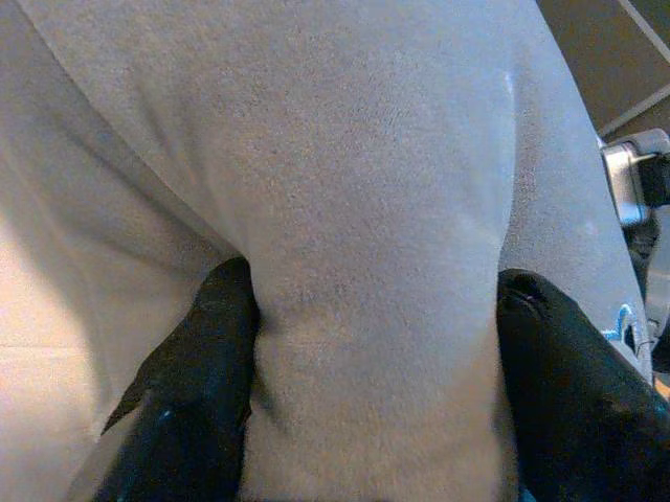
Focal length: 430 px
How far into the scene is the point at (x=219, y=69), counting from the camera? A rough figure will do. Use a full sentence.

Seen from the camera, the point at (x=219, y=69) lies at a depth of 7 cm.

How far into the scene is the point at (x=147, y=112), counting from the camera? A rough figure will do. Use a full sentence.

Seen from the camera, the point at (x=147, y=112) lies at a depth of 7 cm.

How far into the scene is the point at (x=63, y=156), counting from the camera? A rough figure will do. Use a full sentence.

Seen from the camera, the point at (x=63, y=156) lies at a depth of 9 cm.

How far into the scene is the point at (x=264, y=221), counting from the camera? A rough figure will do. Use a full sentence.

Seen from the camera, the point at (x=264, y=221) lies at a depth of 7 cm.

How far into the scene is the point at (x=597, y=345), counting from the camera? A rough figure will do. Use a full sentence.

Seen from the camera, the point at (x=597, y=345) lies at a depth of 7 cm.

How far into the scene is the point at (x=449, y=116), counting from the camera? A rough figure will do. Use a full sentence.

Seen from the camera, the point at (x=449, y=116) lies at a depth of 8 cm.

